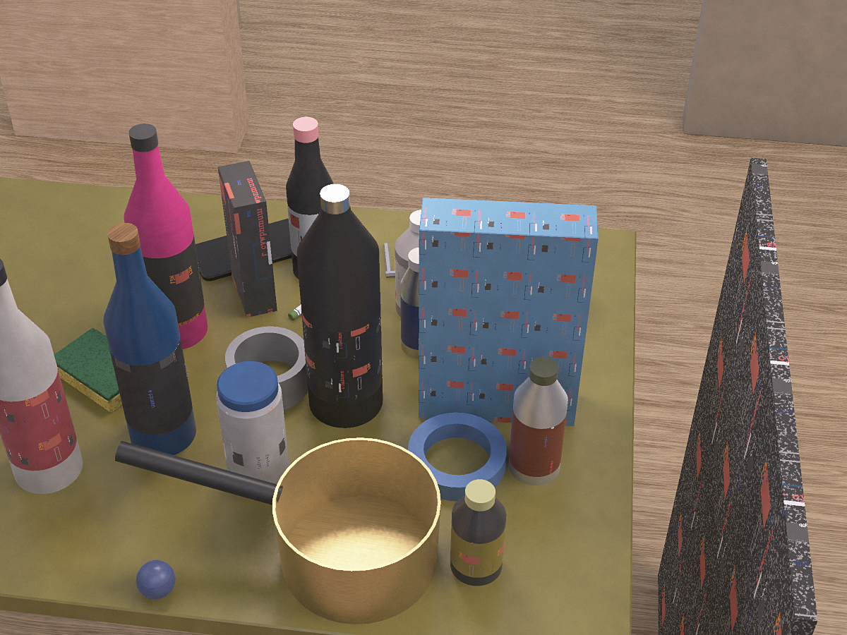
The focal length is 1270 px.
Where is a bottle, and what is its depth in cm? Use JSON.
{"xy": [341, 314], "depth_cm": 136.0}
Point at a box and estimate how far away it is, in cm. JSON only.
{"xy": [248, 238], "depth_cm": 153.5}
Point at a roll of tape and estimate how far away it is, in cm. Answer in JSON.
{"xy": [464, 430], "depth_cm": 146.4}
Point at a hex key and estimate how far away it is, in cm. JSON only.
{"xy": [387, 261], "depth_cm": 169.0}
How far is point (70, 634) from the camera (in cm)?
219.2
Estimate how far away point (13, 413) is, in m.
1.321
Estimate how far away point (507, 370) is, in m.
1.432
